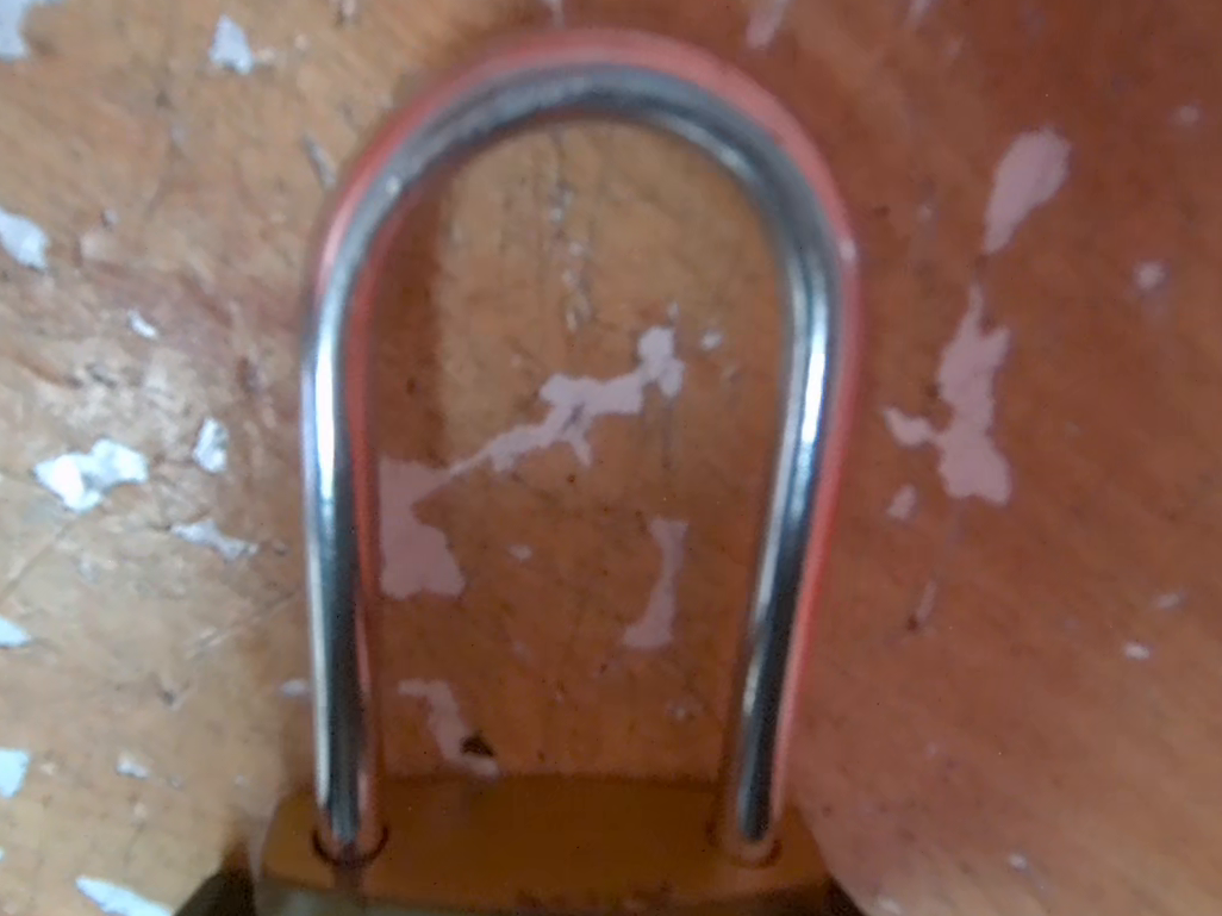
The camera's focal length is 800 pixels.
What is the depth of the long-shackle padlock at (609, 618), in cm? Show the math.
Actual span ≈ 4.8 cm
Edge pixels: (311, 601), (808, 630)
Span in the image = √((808 - 311)² + (630 - 601)²) = 498 px
Distance from the camera = focal length · actual span / span in the image = 800 · 4.8 / 498 = 7.7 cm
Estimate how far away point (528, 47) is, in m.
0.063
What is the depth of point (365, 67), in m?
0.066
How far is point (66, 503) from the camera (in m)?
0.078
